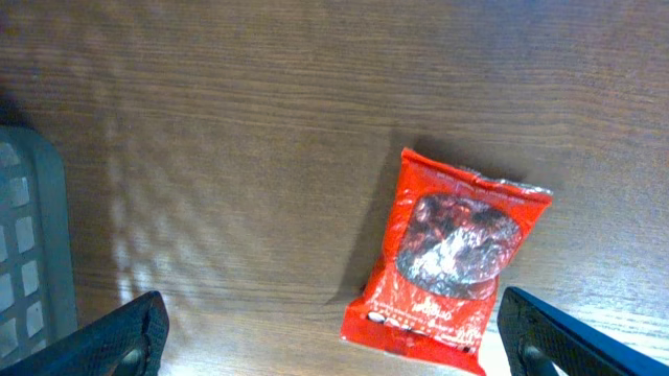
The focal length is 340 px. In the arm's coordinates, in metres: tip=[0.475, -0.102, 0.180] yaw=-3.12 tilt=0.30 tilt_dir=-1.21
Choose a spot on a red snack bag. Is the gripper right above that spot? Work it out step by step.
Red snack bag: pixel (463, 214)
Spot straight below the gripper: (358, 190)
Error right in the picture ≈ 0.078 m
Error up in the picture ≈ -0.011 m
Picture right, in the arm's axes = (cos(yaw), sin(yaw)) = (cos(-3.12), sin(-3.12)) = (-1.000, -0.022)
Picture up, in the arm's axes = (-sin(yaw), cos(yaw)) = (0.022, -1.000)
Move = error right * picture right + error up * picture up = 0.078 * (-1.000, -0.022) + (-0.011) * (0.022, -1.000) = (-0.078, 0.009) m
Target = tip + move = (0.475, -0.102) + (-0.078, 0.009) = (0.397, -0.093) m
Length of the move = sqrt((-0.078)^2 + 0.009^2) = 0.079 m
Lined up (within 0.02 m)? 0.079 >= 0.02, so no
